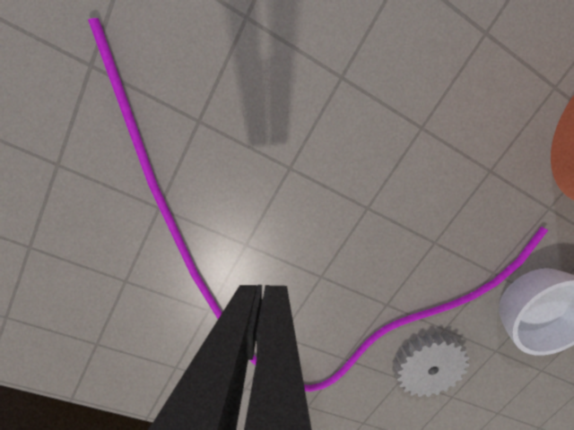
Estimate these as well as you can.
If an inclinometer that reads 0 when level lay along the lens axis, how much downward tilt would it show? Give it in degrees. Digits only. 65
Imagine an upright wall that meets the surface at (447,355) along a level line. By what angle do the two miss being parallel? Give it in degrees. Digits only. 90
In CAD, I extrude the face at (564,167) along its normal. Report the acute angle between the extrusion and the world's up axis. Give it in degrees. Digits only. 85
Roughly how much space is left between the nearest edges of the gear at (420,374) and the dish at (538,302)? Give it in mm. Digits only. 28
